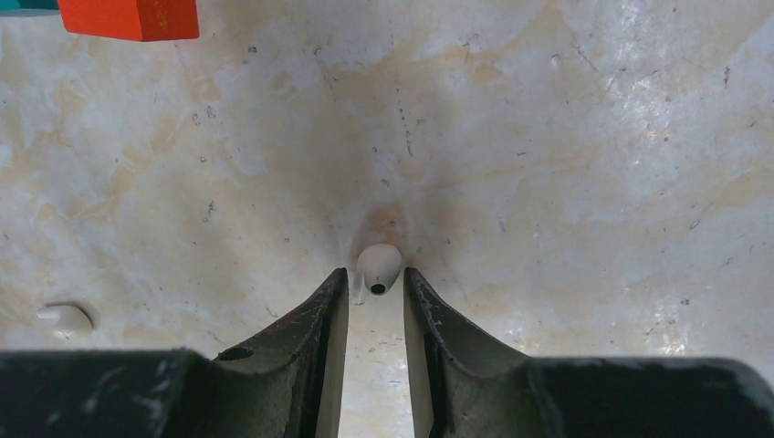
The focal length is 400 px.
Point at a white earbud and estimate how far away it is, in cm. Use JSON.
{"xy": [380, 260], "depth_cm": 14.6}
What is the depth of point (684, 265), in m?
0.127
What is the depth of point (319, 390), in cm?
7.5
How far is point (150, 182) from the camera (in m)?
0.159
